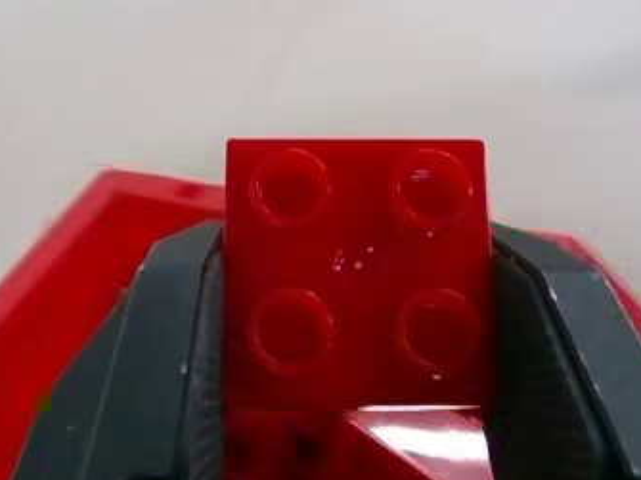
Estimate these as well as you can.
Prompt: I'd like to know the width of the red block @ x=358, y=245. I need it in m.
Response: 0.030

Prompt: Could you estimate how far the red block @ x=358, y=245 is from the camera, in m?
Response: 0.087

